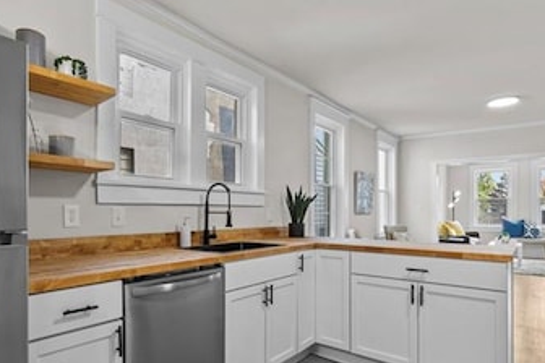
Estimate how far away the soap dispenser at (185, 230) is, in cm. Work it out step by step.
Opposite edges: (185, 217), (185, 248)
Real size ≈ 20.8 cm
Size in pixels = 248 − 217 = 31 px
Focal length ≈ 390 px
Depth = focal length × real size / size in pixels = 390 × 20.8 / 31 = 261.7 cm
